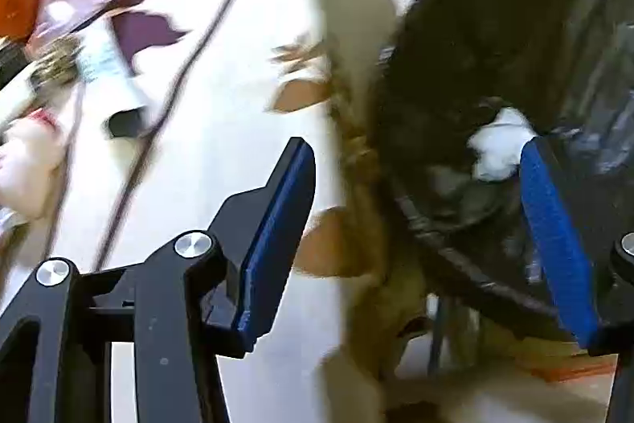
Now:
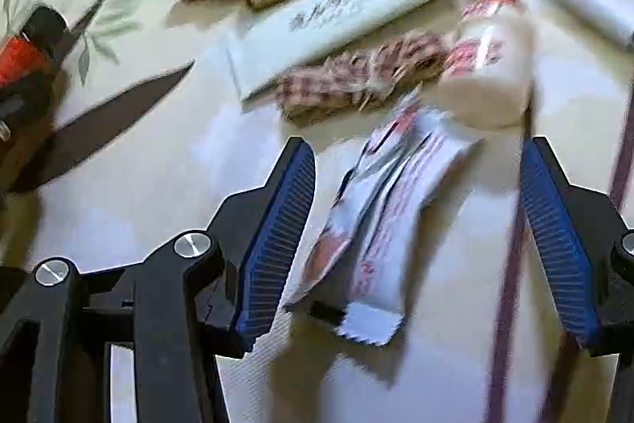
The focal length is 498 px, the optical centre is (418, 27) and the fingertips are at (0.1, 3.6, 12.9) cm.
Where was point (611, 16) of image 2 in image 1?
[102, 111]
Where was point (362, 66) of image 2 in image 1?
out of view
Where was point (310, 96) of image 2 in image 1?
out of view
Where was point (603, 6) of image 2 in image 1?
[101, 102]
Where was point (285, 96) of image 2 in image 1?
out of view
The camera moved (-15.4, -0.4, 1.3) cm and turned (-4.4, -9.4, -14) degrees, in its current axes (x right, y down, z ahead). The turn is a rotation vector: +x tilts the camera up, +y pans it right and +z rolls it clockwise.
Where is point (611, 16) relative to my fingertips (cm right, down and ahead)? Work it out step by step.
Same point in image 1: (102, 111)
Lens distortion: too large to triangulate
Depth by eye ~ 15.7 cm
Right of the camera ~ 6.4 cm
Down from the camera ~ -0.4 cm
Offset = (right, down, depth) - fingertips = (6.4, -0.4, 15.7) - (0.1, 3.6, 12.9) = (6.3, -4.0, 2.8) cm
Would closing now pinch that exact spot? no
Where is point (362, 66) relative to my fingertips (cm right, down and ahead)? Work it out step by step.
Same point in image 1: out of view, so can't triangulate
Depth by eye ~ 15.4 cm
Right of the camera = (x - centre x) * depth / focal length = (362 - 418) * 15.4 / 498 = -1.7 cm
Down from the camera = (y - centre y) * depth / focal length = (66 - 27) * 15.4 / 498 = 1.2 cm
Offset = (right, down, depth) - fingertips = (-1.7, 1.2, 15.4) - (0.1, 3.6, 12.9) = (-1.8, -2.4, 2.5) cm
Would closing now pinch that exact spot? no
